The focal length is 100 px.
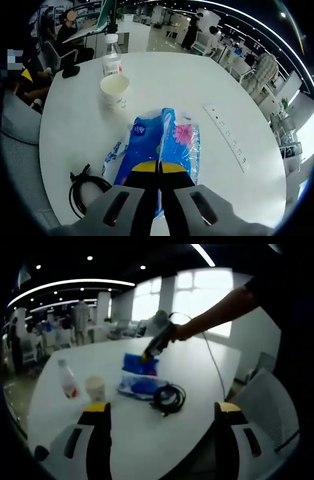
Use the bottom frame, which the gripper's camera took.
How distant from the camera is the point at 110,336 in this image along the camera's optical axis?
2.722 m

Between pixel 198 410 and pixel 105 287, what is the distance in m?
5.955

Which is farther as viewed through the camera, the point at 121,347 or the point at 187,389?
the point at 121,347

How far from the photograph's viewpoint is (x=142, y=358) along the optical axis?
36.5 cm

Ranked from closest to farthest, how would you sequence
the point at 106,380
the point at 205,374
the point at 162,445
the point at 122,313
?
the point at 162,445
the point at 106,380
the point at 205,374
the point at 122,313

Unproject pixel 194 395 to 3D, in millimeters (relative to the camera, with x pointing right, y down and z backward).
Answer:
(131, 139, -383)

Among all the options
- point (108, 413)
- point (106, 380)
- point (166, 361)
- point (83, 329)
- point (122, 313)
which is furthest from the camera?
point (122, 313)

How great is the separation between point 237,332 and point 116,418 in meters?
2.487

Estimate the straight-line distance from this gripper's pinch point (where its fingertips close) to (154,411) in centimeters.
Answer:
20.4

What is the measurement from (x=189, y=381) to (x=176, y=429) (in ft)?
0.893

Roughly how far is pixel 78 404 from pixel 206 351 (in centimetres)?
115.2

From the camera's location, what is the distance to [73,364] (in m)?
0.485

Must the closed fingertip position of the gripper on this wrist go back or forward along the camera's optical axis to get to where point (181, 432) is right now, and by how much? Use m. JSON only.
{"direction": "forward", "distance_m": 0.101}

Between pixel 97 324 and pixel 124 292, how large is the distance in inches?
87.36

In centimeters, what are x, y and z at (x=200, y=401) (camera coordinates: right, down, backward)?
(14.9, 15.5, -34.8)

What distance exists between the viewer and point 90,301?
4.052m

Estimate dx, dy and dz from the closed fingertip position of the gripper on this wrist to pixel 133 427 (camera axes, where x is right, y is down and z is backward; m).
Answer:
(-0.071, 0.128, -0.105)

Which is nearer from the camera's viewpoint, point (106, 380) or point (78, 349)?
point (106, 380)

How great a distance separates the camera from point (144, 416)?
27.0 cm

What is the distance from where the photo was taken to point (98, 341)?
107.85 inches

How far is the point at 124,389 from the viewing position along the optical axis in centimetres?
35.2

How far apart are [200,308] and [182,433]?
2736mm

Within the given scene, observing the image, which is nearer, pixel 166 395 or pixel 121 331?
pixel 166 395

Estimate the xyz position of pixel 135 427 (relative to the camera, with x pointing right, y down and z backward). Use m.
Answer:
(-0.068, 0.179, -0.229)

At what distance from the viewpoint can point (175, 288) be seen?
2616 mm

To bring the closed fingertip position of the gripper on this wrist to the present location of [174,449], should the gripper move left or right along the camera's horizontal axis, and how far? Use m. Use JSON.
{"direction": "right", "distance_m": 0.034}

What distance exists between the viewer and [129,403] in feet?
1.021
